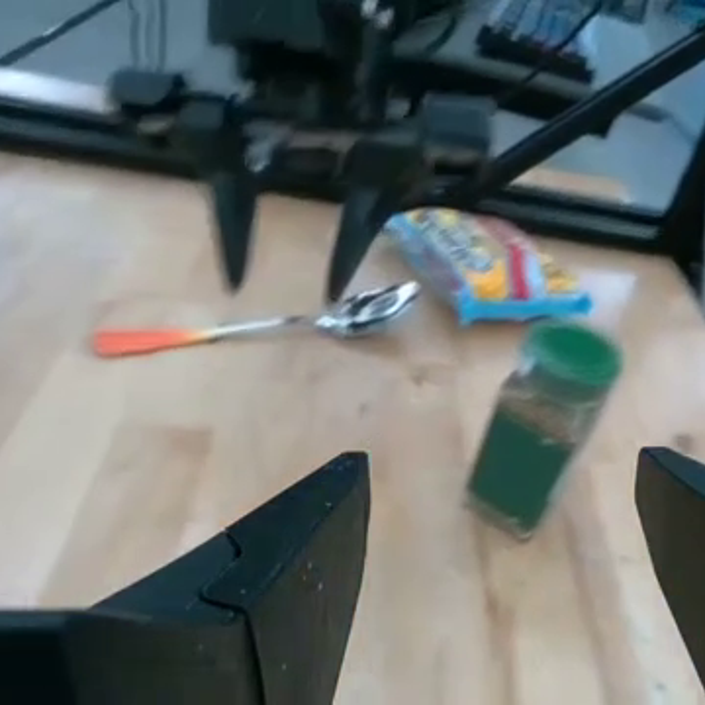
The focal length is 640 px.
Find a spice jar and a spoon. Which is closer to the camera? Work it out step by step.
Spice jar: at (559, 384), depth: about 26.7 cm
Spoon: at (359, 316), depth: about 41.9 cm
Compare the depths: 26.7 < 41.9
Answer: spice jar
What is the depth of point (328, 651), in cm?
8.1
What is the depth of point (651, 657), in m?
0.289
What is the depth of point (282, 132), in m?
0.304
